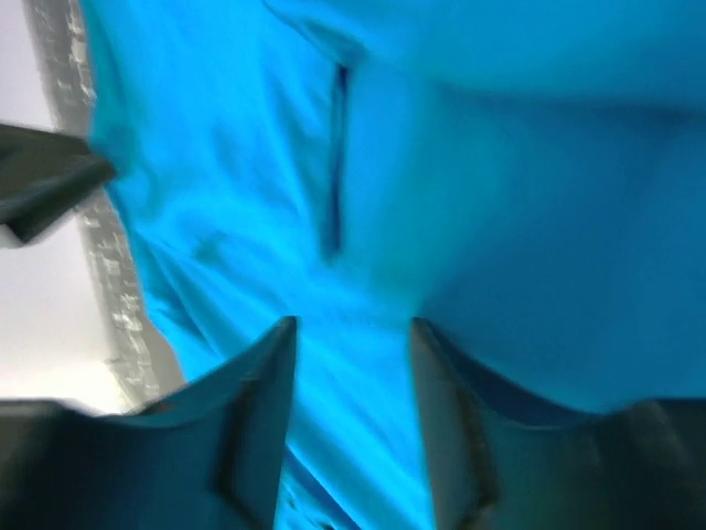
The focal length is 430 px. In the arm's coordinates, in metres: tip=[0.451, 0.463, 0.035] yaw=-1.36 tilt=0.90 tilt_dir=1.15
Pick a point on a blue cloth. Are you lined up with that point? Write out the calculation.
Blue cloth: pixel (354, 166)
Spot straight below the gripper: (376, 314)
Gap right in the image: about -0.009 m
Gap up in the image: about 0.052 m
Image right, in the arm's axes = (cos(yaw), sin(yaw)) = (cos(-1.36), sin(-1.36)) = (0.209, -0.978)
Image up, in the arm's axes = (-sin(yaw), cos(yaw)) = (0.978, 0.209)
Move = gap right * image right + gap up * image up = -0.009 * (0.209, -0.978) + 0.052 * (0.978, 0.209) = (0.049, 0.020) m
Target = tip + move = (0.451, 0.463) + (0.049, 0.020) = (0.500, 0.483) m
Distance to move = sqrt(0.049^2 + 0.020^2) = 0.053 m
Lined up (within 0.02 m)? 0.053 >= 0.02, so no
